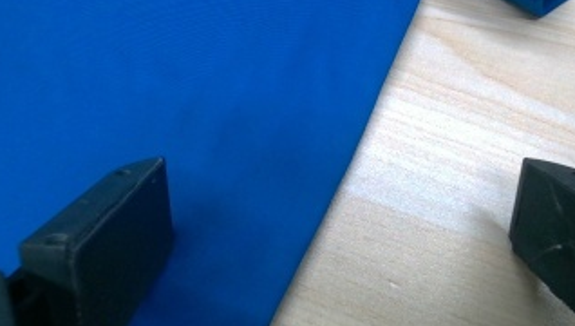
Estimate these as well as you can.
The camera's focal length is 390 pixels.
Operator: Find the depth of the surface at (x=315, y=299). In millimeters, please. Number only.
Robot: 95
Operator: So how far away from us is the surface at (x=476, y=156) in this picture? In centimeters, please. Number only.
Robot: 10.9
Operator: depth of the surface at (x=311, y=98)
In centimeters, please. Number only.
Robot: 11.9
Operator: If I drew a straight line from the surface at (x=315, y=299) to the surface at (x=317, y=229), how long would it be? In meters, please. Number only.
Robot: 0.017
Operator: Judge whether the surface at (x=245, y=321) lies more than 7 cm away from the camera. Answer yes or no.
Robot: yes
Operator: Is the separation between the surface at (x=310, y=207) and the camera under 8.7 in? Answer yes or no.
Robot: yes
